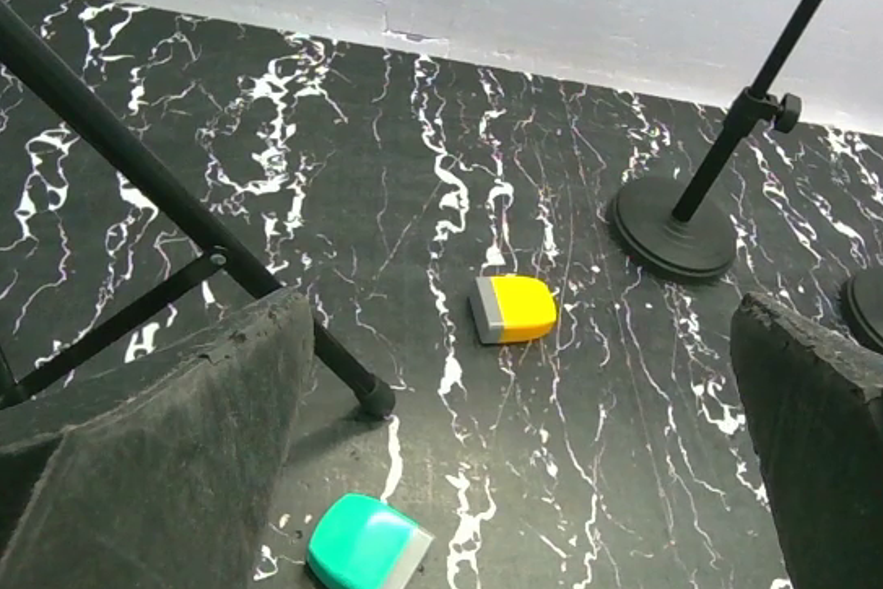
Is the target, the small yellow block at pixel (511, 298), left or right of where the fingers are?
left
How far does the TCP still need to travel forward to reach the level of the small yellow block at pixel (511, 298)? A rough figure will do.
18 centimetres
